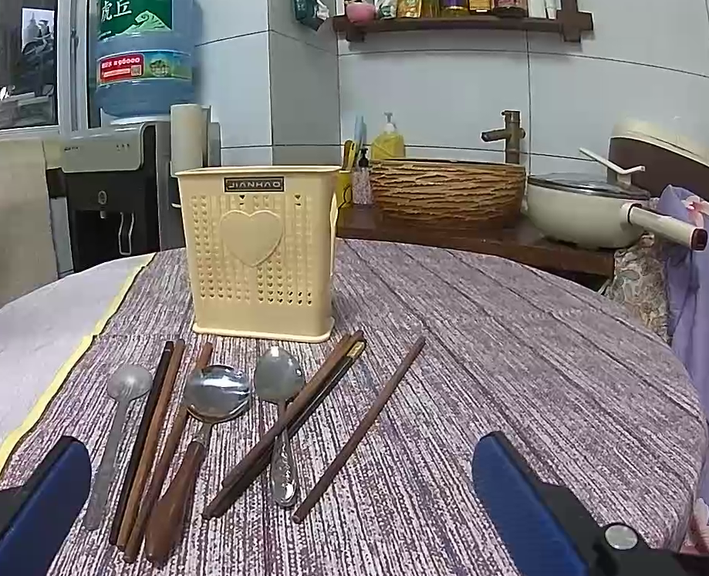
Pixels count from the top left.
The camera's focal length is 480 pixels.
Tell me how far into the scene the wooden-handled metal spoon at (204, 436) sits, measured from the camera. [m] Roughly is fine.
0.28 m.
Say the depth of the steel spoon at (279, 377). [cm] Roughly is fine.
33 cm.
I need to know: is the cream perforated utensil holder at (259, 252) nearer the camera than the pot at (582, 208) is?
Yes.
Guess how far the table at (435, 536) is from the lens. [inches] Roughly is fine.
8 in.
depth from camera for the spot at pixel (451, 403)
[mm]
329 mm.
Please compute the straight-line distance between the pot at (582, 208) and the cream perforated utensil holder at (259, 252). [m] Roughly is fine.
0.68 m.
